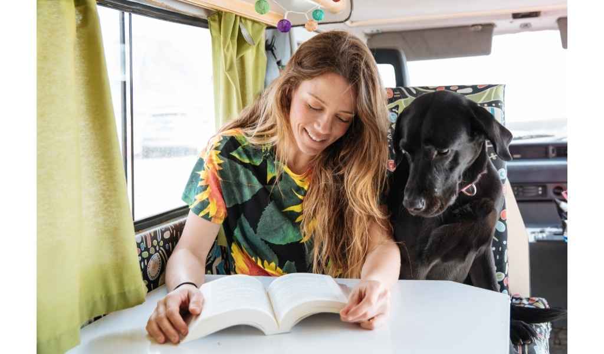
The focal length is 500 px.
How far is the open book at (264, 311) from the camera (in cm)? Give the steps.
Endpoints: (191, 319), (343, 306)
Actual span ~ 33.4 cm
Span in the image = sqrt((343 - 191)**2 + (319 - 306)**2) = 153 px
Depth = focal length * actual span / span in the image = 500 * 33.4 / 153 = 109.2 cm
